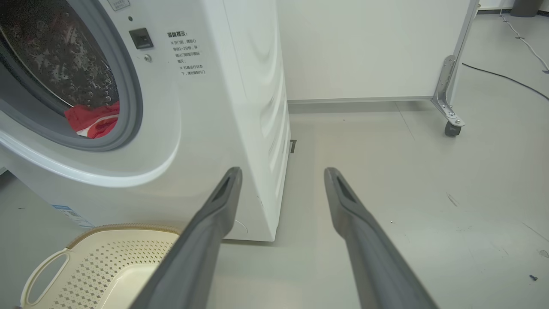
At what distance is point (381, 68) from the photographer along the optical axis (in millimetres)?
774

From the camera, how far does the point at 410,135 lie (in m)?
0.759

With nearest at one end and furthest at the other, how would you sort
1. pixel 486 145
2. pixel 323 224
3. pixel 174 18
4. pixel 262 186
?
pixel 174 18
pixel 262 186
pixel 323 224
pixel 486 145

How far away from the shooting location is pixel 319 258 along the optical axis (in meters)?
0.479

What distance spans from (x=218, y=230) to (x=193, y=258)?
0.68 inches

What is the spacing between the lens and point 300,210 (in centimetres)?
59.0

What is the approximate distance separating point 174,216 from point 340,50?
77.7cm

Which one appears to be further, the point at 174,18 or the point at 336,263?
the point at 336,263

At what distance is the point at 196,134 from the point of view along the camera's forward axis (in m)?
0.298

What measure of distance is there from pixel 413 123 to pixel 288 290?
780 mm

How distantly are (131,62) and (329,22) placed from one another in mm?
696

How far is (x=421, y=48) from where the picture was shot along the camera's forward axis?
27.96 inches

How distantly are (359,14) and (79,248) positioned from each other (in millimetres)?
1017

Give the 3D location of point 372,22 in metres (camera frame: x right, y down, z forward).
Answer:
(0.344, -0.497, 0.686)

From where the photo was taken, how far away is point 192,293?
0.185ft

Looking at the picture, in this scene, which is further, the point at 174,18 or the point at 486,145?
the point at 486,145

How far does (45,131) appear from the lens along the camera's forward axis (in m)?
0.368

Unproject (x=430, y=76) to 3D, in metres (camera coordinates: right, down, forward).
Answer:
(0.606, -0.352, 0.762)

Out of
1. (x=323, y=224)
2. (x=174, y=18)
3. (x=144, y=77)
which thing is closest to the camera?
(x=174, y=18)

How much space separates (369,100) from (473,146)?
1.293 feet

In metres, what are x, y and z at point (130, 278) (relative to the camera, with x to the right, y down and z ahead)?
(-0.345, 0.269, 0.508)

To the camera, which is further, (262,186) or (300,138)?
(300,138)

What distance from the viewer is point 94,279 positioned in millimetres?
465
